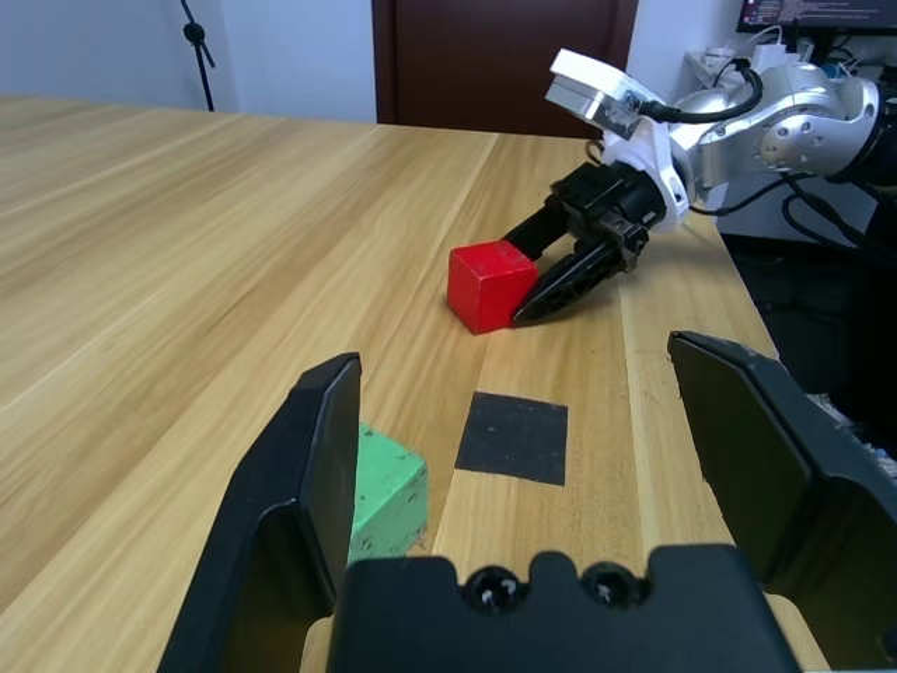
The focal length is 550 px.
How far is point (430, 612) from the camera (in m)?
0.056
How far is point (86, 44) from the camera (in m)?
1.309
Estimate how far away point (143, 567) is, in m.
0.198
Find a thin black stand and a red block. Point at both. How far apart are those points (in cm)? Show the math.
Thin black stand: pixel (194, 34), depth ≈ 154.0 cm
Red block: pixel (491, 274), depth ≈ 32.0 cm
Gap in the image plane ≈ 111.6 cm
Depth gap = 154.0 - 32.0 = 122.0 cm
Straight-line distance = √(gap in the image plane² + depth gap²) = √(111.6² + 122.0²) = 165.3 cm
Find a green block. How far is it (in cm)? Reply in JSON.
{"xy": [390, 476], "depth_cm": 18.9}
